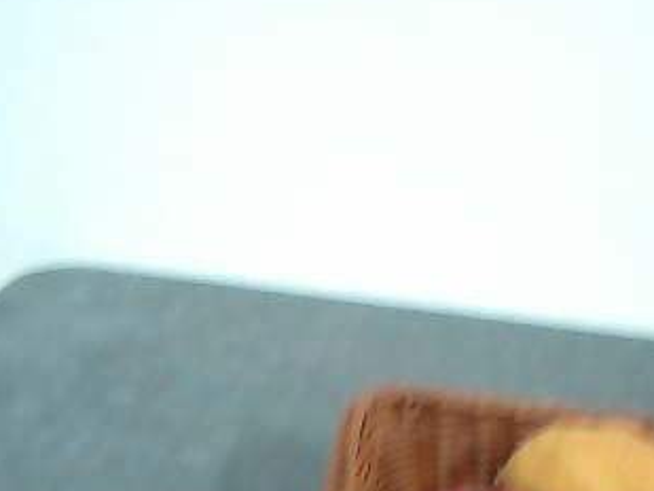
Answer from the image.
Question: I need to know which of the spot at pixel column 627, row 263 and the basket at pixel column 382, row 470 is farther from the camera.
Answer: spot at pixel column 627, row 263

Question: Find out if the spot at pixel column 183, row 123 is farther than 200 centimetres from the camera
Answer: No.

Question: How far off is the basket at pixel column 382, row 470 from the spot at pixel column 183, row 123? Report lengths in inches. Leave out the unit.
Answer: 14.8

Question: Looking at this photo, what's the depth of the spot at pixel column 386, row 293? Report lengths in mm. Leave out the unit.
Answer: 778

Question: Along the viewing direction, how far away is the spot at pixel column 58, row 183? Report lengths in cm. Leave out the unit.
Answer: 76.0

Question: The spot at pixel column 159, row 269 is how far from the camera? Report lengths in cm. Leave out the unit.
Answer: 78.1

